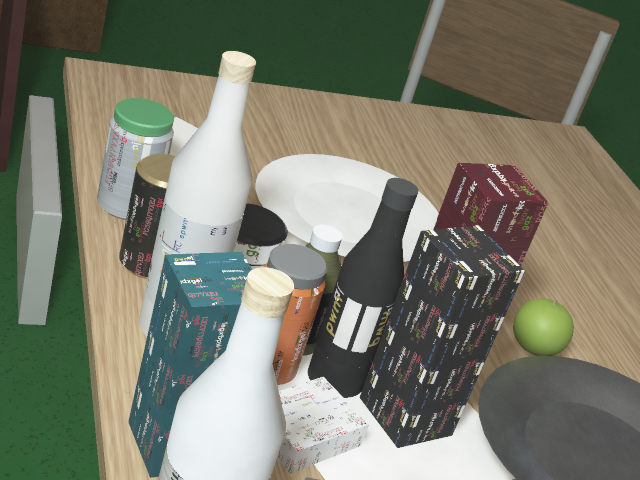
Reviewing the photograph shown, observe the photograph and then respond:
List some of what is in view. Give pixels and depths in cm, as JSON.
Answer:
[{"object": "bottle", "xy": [235, 396], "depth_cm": 69.2}]

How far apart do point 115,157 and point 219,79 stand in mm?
286

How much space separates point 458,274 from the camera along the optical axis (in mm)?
930

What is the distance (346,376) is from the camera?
1.05m

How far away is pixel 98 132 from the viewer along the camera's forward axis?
1.38 metres

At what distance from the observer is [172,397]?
86.8 centimetres

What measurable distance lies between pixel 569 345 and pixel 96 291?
1.793 feet

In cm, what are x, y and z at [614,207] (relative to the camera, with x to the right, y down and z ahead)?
(43.7, -4.8, 159.5)

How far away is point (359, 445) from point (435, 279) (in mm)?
181

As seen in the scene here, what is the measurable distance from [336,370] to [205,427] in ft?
1.20

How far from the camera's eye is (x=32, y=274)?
2.26 m

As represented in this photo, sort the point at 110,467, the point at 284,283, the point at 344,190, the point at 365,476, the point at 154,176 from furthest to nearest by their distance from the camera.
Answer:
the point at 344,190 → the point at 154,176 → the point at 365,476 → the point at 110,467 → the point at 284,283

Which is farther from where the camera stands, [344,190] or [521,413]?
[344,190]

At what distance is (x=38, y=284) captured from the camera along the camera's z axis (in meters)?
2.28

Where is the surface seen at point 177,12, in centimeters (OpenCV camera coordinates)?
(-53.2, -85.0, 401.2)

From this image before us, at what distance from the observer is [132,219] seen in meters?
1.12

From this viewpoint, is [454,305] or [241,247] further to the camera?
[241,247]

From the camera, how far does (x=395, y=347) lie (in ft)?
3.33
